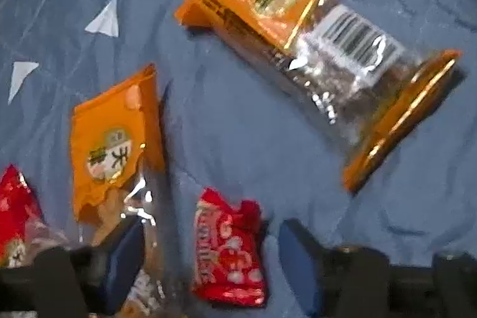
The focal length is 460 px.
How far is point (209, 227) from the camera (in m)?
0.174
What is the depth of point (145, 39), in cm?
26.3
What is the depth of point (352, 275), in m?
0.084
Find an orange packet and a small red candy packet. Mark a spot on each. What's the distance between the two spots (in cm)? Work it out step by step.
Orange packet: at (369, 88), depth ≈ 14.8 cm
Small red candy packet: at (227, 262), depth ≈ 16.6 cm
Difference across the image ≈ 7.8 cm
Depth difference = 16.6 - 14.8 = 1.8 cm
Distance = sqrt(difference across the image^2 + depth difference^2) = sqrt(7.8^2 + 1.8^2) = 8.0 cm
